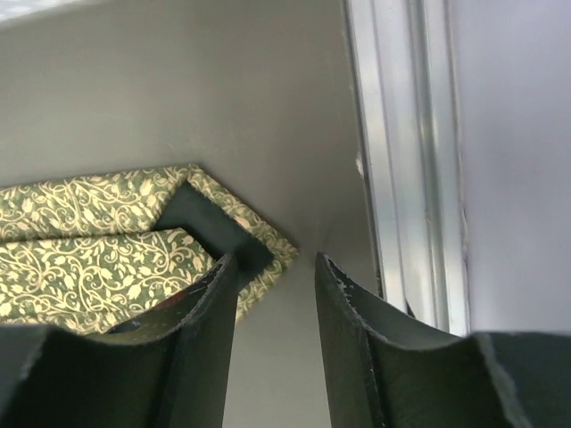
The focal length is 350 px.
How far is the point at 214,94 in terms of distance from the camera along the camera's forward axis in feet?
0.463

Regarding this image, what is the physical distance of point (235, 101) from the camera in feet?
0.461

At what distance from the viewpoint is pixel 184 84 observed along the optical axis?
14.1 centimetres

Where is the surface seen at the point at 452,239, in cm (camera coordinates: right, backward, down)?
(9.0, -18.8, 1.2)

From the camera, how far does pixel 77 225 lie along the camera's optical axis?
0.475 feet

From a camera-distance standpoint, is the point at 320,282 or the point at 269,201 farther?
the point at 269,201

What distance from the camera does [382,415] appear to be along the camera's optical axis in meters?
0.061

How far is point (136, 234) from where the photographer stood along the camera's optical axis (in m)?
0.142

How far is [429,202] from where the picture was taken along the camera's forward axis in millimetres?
187

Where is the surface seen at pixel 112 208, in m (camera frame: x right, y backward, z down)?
(-0.071, -0.143, -0.004)

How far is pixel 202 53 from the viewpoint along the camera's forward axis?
0.453 ft

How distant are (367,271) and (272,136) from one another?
7.0 centimetres

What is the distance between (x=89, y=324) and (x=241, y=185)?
0.089 metres

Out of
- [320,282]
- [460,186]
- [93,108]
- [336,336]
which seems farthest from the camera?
[460,186]

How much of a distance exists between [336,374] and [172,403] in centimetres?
4.6

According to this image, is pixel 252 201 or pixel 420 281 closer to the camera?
pixel 252 201

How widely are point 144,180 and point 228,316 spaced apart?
0.066 meters

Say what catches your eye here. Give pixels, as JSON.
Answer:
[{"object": "aluminium frame rail", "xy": [401, 160]}]
